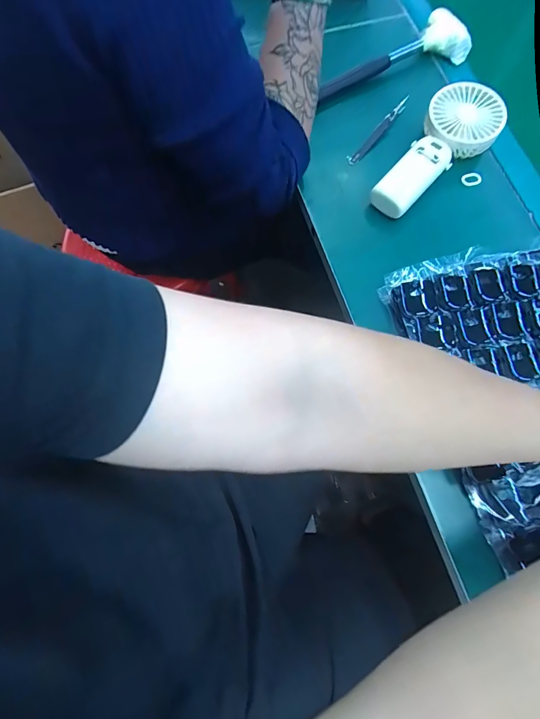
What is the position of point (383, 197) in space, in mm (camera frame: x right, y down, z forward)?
(128, -183, 428)

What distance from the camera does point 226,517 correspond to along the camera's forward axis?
0.412 m

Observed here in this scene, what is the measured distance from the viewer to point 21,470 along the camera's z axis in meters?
0.160

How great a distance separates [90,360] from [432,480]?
316 millimetres

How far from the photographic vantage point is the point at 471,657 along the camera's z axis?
0.733 ft

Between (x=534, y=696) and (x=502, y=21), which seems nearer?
(x=534, y=696)

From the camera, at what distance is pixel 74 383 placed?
0.158 meters

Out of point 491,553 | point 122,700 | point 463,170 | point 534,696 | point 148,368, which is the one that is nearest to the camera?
point 148,368

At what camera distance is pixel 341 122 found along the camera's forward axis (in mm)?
504

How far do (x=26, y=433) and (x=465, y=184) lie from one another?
0.515 metres

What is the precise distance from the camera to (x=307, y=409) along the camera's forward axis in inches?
8.14

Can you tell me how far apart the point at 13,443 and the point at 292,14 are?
431 mm

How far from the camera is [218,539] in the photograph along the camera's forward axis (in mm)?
405

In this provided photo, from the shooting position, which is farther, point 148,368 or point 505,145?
point 505,145

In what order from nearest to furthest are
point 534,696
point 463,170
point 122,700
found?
point 534,696 → point 122,700 → point 463,170

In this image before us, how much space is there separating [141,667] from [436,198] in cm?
53.5

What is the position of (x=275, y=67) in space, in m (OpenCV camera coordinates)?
(0.005, -0.287, 0.374)

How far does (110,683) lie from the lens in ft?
0.752

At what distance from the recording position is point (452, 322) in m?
0.378

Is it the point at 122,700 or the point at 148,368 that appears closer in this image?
the point at 148,368

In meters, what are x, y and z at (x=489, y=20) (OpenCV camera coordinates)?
(0.676, -1.045, 1.172)

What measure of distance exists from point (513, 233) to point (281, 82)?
0.304m

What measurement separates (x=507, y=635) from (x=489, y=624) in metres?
0.011
